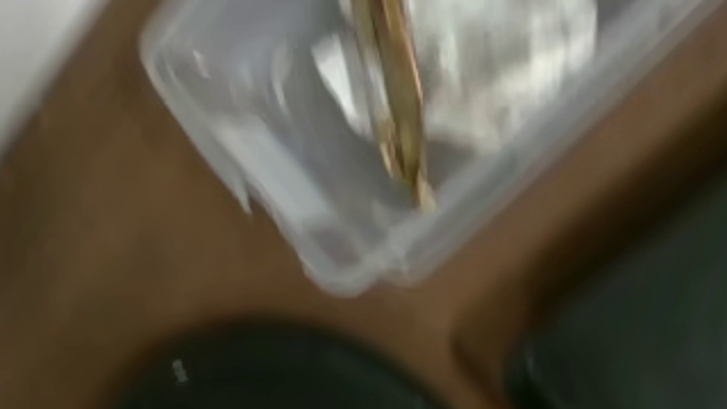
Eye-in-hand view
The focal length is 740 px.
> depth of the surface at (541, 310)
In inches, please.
About 17.2 in.
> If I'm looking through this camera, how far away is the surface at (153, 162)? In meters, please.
The depth is 0.541 m.
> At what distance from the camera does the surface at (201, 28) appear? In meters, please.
The surface at (201, 28) sits about 0.425 m away.
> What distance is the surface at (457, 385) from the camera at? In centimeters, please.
Roughly 45.4 cm from the viewpoint.
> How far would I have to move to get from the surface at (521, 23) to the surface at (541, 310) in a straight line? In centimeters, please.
Estimated: 16.4 cm.
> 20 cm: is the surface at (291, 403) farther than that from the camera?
yes
